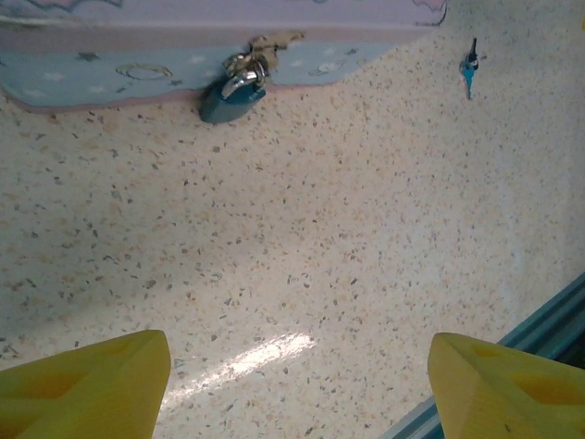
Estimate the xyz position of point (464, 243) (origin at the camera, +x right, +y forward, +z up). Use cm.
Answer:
(13.1, 27.3, -1.8)

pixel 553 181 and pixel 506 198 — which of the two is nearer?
pixel 506 198

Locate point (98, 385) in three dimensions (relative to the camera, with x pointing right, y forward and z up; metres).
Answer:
(-0.035, 0.064, -0.030)

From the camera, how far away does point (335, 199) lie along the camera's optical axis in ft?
0.700

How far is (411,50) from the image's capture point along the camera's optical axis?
0.838ft

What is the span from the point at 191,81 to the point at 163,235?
0.068m

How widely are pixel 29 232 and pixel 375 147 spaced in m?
0.188

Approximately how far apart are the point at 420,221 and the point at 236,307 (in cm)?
14.3

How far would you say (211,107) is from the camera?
16.1cm

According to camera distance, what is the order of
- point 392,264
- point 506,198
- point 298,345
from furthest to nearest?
point 506,198 → point 392,264 → point 298,345

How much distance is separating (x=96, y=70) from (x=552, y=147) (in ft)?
1.317

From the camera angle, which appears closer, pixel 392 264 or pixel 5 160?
pixel 5 160

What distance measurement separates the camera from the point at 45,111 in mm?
142

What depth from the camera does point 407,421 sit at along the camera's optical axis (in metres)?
0.233

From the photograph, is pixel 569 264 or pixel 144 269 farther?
pixel 569 264

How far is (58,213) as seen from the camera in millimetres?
143

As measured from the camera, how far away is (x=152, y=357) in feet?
0.277

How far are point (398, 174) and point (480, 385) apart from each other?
0.187 m

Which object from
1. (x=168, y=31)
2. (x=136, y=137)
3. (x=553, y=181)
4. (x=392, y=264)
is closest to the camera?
(x=168, y=31)

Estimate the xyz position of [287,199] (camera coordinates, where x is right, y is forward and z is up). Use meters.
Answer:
(-0.003, 0.197, 0.011)

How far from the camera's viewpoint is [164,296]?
161 millimetres

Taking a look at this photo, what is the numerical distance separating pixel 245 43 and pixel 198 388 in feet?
0.486

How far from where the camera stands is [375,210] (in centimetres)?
22.9
